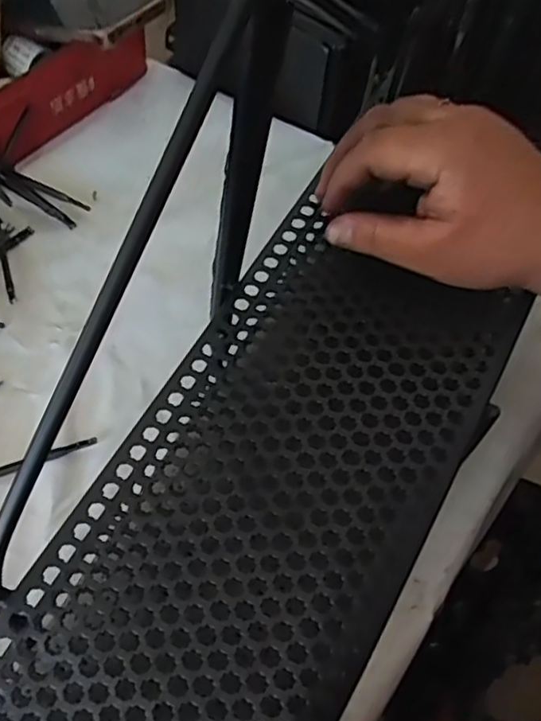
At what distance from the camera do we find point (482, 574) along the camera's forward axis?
39.8 centimetres

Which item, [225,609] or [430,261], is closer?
[225,609]

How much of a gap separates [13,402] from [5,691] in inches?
8.22

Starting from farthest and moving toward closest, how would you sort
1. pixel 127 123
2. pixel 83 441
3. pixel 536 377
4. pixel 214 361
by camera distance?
pixel 127 123 → pixel 536 377 → pixel 83 441 → pixel 214 361

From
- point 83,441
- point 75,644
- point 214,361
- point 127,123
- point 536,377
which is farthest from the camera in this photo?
point 127,123

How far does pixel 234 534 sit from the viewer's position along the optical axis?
26.7 centimetres

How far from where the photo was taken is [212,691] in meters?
0.225

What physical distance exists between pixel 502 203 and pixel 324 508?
16.8cm

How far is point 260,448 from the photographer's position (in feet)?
0.966

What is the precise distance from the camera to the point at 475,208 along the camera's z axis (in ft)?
1.102

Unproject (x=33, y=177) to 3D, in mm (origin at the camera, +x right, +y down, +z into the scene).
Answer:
(-186, -138, 498)

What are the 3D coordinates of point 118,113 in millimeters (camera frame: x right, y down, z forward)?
(-131, -199, 557)

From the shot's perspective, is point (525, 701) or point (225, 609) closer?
point (225, 609)

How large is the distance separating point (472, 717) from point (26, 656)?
0.698ft

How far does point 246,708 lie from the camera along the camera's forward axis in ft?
0.731

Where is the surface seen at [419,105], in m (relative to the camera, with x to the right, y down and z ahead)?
(0.068, -0.118, 0.354)

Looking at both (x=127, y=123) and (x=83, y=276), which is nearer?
(x=83, y=276)

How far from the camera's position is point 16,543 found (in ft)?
1.082

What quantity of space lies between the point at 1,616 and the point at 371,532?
0.162 meters

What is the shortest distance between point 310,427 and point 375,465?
0.034 m

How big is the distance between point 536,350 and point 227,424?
0.817ft

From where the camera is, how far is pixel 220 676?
0.229 m

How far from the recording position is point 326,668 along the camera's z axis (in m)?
0.238
